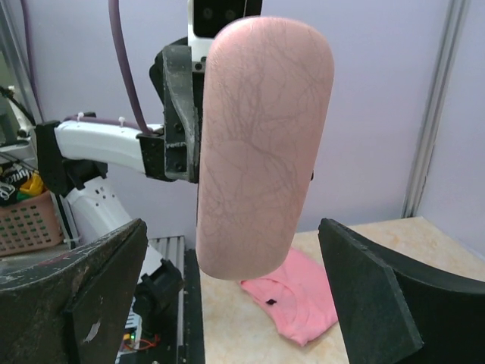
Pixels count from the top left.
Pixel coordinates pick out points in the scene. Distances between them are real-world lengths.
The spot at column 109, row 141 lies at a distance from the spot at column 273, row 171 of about 32 cm.
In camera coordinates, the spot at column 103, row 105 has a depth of 68 cm.
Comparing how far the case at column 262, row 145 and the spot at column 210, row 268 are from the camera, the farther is the spot at column 210, row 268.
